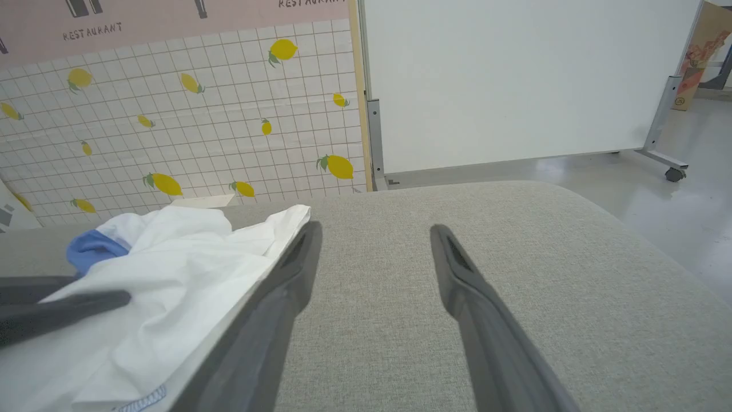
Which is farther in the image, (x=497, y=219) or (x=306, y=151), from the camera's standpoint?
(x=306, y=151)

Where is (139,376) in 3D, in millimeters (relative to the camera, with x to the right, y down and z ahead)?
(-135, 101, 160)

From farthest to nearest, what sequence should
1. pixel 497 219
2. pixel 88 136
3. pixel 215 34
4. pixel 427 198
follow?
pixel 88 136 > pixel 215 34 > pixel 427 198 > pixel 497 219

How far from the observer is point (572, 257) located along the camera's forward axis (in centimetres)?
29.8

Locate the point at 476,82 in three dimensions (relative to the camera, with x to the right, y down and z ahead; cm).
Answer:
(39.7, -44.3, 101.1)

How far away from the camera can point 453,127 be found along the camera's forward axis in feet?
3.587

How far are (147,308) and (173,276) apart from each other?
0.026m

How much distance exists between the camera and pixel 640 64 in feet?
3.294

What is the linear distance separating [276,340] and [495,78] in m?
1.164

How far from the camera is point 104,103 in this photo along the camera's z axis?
31.57 inches

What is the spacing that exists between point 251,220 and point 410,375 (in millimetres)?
301

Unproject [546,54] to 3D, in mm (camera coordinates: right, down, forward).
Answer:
(635, -532, 976)

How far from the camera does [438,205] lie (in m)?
0.397

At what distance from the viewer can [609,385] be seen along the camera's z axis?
0.617ft

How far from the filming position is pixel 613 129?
113.0 centimetres

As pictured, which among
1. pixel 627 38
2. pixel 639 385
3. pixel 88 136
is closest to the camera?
pixel 639 385

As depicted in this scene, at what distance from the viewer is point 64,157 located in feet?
2.874

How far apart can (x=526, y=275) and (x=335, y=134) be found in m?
0.728

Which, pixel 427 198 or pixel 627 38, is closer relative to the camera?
pixel 427 198

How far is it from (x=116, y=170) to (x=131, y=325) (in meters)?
1.020

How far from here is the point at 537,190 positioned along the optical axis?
0.433m

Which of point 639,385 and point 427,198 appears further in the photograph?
point 427,198

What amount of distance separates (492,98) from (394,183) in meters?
0.494
